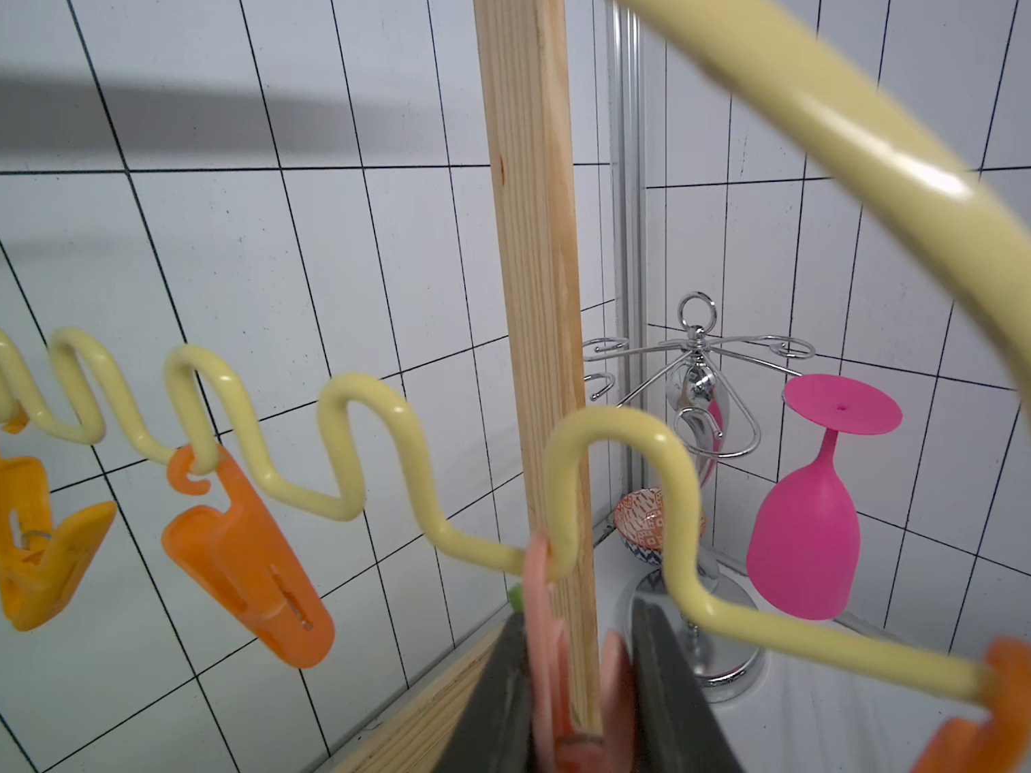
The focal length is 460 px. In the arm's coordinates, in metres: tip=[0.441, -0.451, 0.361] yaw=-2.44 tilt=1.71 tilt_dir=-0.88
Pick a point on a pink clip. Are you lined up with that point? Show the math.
Pink clip: pixel (545, 628)
Going straight down, the gripper lands at: (575, 626)
Error right in the image ≈ -0.004 m
Error up in the image ≈ -0.017 m
Image right, in the arm's axes = (cos(yaw), sin(yaw)) = (cos(-2.44), sin(-2.44)) = (-0.764, -0.645)
Image up, in the arm's axes = (-sin(yaw), cos(yaw)) = (0.645, -0.764)
Move = error right × image right + error up × image up = -0.004 × (-0.764, -0.645) + (-0.017) × (0.645, -0.764) = (-0.008, 0.016) m
New position = tip + move = (0.441, -0.451) + (-0.008, 0.016) = (0.433, -0.435) m
Length of the move = √((-0.008)² + 0.016²) = 0.018 m
Lined up (within 0.02 m)? 0.018 < 0.02, so yes
